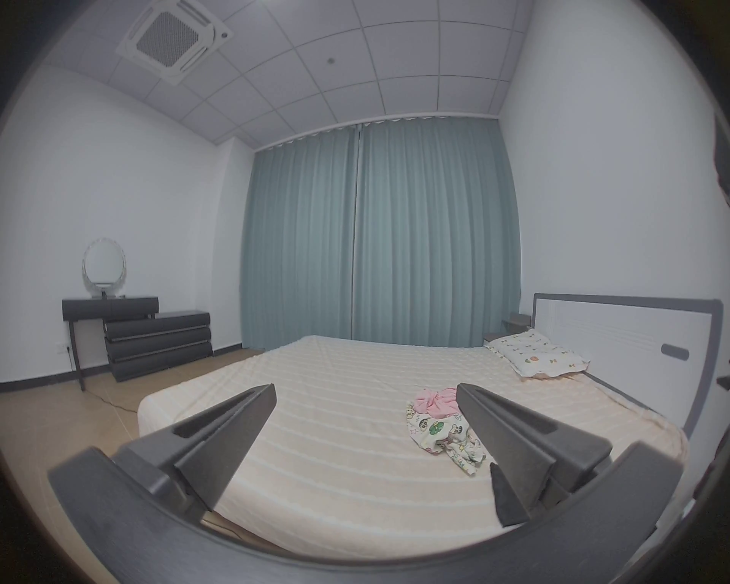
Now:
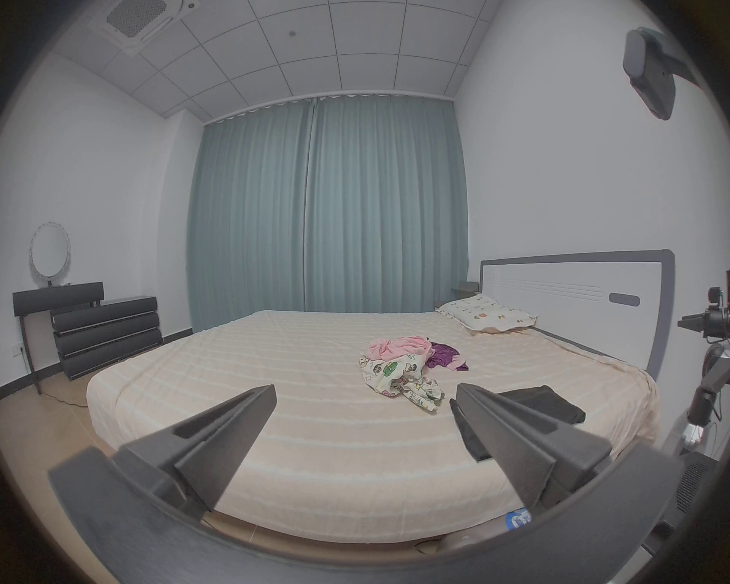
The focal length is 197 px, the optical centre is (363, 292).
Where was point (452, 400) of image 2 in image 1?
[492, 464]
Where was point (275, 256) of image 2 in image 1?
[325, 281]
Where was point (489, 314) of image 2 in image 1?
[541, 357]
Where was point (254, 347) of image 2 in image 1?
[303, 381]
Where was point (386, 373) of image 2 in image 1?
[431, 431]
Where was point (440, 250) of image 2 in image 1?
[492, 279]
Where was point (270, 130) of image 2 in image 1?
[317, 157]
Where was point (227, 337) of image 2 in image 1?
[277, 366]
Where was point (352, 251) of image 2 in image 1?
[401, 279]
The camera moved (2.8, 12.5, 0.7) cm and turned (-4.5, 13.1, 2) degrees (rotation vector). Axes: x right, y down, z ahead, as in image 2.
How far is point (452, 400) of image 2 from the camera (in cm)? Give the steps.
In image 1: (492, 464)
Lens distortion: too large to triangulate
Depth: about 43.4 cm
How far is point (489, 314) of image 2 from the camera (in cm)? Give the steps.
In image 1: (541, 357)
Lens distortion: too large to triangulate
Depth: about 106.0 cm
